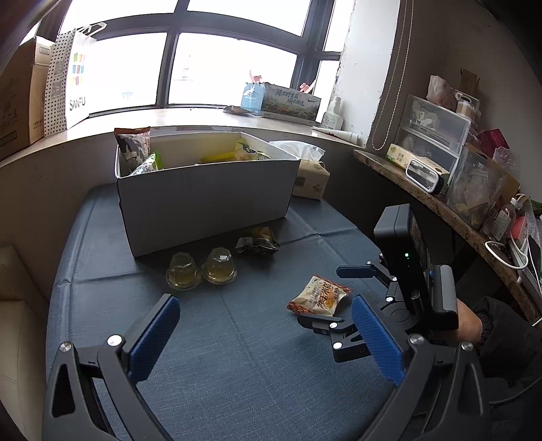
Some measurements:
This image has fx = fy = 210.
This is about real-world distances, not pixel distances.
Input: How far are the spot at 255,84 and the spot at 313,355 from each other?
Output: About 960 millimetres.
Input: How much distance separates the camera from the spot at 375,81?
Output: About 578 millimetres.
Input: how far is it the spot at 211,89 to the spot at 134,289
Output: About 1015 millimetres.
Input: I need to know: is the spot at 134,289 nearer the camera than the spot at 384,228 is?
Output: No.
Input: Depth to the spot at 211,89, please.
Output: About 834 millimetres.
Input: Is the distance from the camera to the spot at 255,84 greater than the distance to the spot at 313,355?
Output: Yes.
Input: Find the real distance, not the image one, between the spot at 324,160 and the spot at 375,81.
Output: About 439 millimetres.
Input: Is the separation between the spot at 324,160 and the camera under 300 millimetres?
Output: No.
